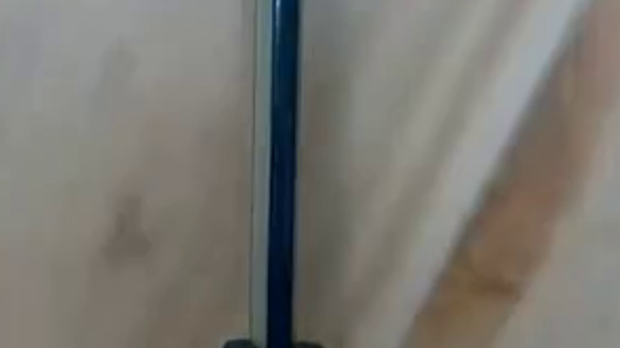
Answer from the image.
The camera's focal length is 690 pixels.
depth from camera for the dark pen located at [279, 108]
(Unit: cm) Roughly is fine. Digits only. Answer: 11
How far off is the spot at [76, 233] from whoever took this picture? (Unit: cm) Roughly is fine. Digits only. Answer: 11
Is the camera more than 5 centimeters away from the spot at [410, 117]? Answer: Yes
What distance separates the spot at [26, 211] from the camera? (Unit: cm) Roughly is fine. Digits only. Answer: 10
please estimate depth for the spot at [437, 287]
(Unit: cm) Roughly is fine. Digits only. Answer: 12
